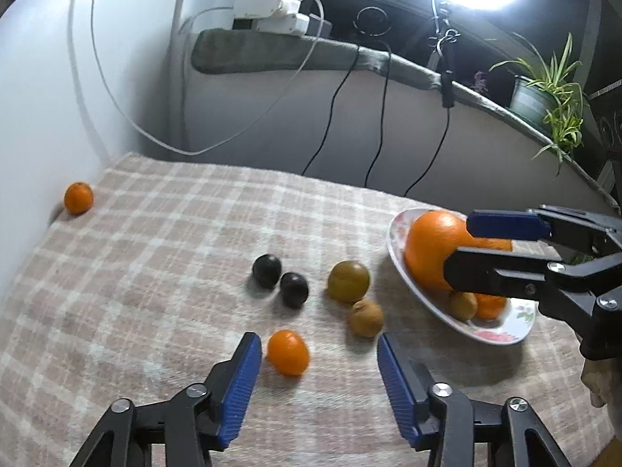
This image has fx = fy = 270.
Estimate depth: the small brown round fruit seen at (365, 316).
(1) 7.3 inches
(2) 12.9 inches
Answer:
(1)
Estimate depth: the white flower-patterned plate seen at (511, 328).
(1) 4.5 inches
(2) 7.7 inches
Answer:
(2)
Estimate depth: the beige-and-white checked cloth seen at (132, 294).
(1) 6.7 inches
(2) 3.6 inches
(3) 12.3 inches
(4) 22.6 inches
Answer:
(1)
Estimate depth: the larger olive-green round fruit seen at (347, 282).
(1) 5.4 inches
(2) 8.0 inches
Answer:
(2)
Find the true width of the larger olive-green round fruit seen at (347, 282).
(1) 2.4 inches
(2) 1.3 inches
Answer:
(2)
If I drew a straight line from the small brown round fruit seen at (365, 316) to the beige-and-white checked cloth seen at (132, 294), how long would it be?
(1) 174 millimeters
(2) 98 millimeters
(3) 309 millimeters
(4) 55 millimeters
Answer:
(1)
